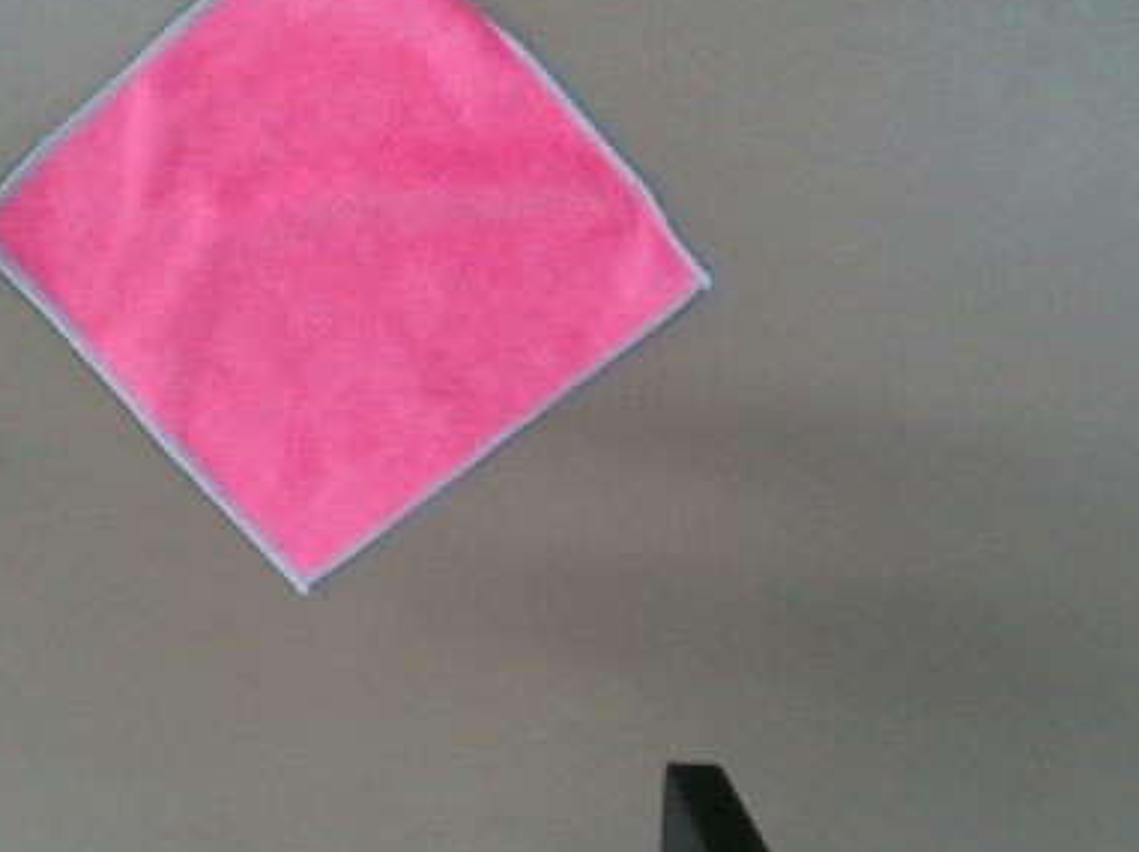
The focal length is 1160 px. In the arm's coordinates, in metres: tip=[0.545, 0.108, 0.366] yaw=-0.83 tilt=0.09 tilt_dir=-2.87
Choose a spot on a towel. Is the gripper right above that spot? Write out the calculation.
Towel: pixel (318, 288)
Going straight down, the gripper lands at: (412, 339)
Gap right in the picture ~ -0.042 m
Gap up in the picture ~ 0.024 m
Picture right, in the arm's axes = (cos(yaw), sin(yaw)) = (cos(-0.83), sin(-0.83)) = (0.675, -0.738)
Picture up, in the arm's axes = (-sin(yaw), cos(yaw)) = (0.738, 0.675)
Move = gap right * picture right + gap up * picture up = -0.042 * (0.675, -0.738) + 0.024 * (0.738, 0.675) = (-0.011, 0.047) m
Goal = tip + move = (0.545, 0.108) + (-0.011, 0.047) = (0.534, 0.155) m
Length of the move = sqrt((-0.011)**2 + 0.047**2) = 0.048 m
Lined up (within 0.02 m)? 0.048 >= 0.02, so no
